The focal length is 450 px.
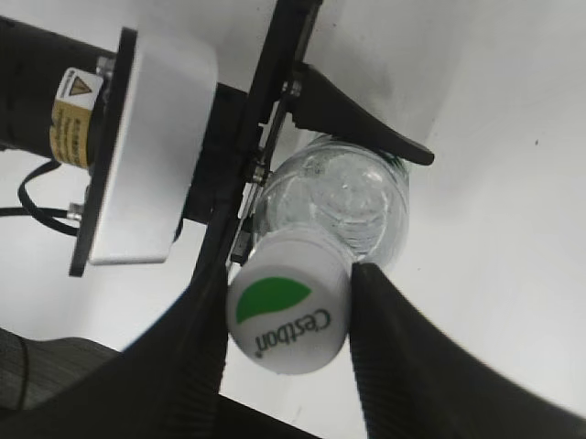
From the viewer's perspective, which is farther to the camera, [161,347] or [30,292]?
[30,292]

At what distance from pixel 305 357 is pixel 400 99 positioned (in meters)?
0.183

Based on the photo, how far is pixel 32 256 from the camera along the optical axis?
13.98 inches

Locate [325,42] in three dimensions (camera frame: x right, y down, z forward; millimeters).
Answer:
(17, -92, 259)

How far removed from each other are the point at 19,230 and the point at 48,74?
0.213 metres

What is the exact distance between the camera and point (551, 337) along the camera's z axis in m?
0.277

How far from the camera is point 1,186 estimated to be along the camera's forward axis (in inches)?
13.39

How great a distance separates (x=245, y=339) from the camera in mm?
116

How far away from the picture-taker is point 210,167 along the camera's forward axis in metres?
0.189

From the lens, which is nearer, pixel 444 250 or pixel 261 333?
pixel 261 333

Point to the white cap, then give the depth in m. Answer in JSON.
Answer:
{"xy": [288, 312], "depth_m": 0.112}

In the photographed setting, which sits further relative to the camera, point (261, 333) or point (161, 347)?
point (261, 333)

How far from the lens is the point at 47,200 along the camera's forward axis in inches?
13.11

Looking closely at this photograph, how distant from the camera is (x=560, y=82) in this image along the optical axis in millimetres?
237

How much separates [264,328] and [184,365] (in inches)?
1.59

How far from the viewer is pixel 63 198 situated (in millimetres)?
330

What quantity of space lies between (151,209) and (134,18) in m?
0.194

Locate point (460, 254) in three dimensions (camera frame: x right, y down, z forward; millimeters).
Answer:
(100, 32, 276)
